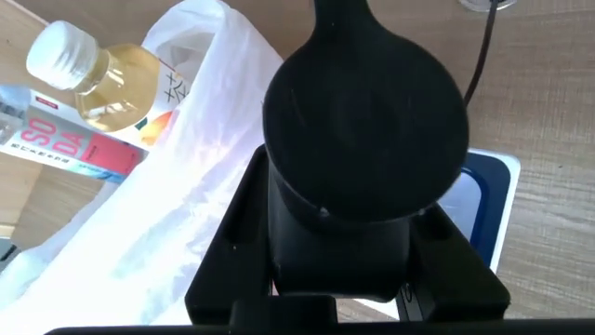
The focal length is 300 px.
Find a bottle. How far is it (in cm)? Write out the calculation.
Pixel: (128, 87)
Opposite edges: (80, 113), (126, 43)
Apparent span = √((126 − 80)² + (113 − 43)²) = 84 px
True span ≈ 6.2 cm
Depth = focal length × true span / apparent span = 300 × 6.2 / 84 = 22.1 cm
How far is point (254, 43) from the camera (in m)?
0.247
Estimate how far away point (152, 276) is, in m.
0.250
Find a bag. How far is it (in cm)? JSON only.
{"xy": [112, 282], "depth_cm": 23.3}
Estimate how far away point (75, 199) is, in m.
0.381
